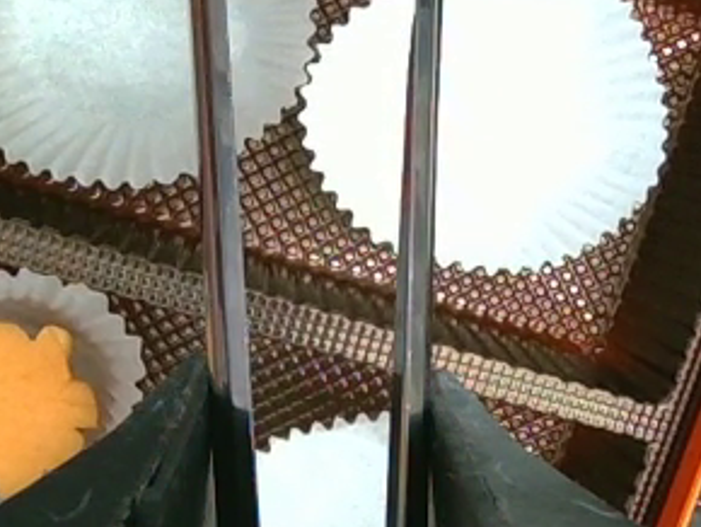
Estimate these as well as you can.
the spot at x=153, y=409 z distance from camera (millimetres): 117
camera-to-spot at x=153, y=281 distance (millimetres): 194
the spot at x=146, y=421 z distance from camera (millimetres): 113
measured distance the spot at x=146, y=421 to the spot at x=170, y=520 (millimetres): 21
camera-to-spot at x=325, y=172 distance (millimetres): 212
